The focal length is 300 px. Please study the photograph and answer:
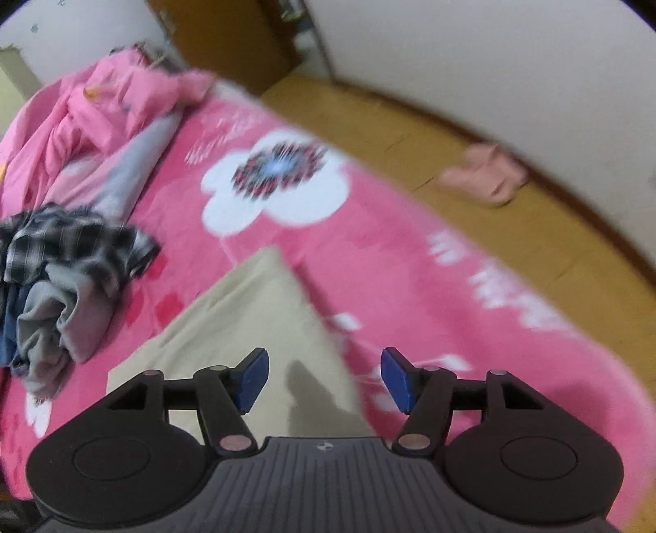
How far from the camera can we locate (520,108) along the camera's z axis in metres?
0.64

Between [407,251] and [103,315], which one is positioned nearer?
[407,251]

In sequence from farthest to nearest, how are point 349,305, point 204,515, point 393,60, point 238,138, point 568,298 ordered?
point 393,60
point 568,298
point 238,138
point 349,305
point 204,515

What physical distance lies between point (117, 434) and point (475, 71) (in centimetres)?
106.1

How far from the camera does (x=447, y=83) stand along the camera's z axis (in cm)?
84.1

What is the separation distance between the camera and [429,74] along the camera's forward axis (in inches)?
34.72

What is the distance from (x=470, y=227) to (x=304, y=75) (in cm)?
190.6

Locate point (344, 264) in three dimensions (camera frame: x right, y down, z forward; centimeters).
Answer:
(1.5, -1.0, 23.0)

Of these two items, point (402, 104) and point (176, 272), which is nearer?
point (176, 272)

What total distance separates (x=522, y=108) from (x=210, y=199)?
2.813 feet

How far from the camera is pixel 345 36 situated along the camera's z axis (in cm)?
111.1

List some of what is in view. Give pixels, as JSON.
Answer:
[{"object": "folded tan cloth", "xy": [245, 328]}]

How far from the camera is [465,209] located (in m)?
0.85

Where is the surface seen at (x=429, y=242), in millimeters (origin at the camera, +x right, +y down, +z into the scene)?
(77, -26, 216)

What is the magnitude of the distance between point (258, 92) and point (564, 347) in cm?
248.2

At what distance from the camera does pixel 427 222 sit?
0.753ft

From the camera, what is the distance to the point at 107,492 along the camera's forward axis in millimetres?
32

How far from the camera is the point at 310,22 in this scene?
4.091ft
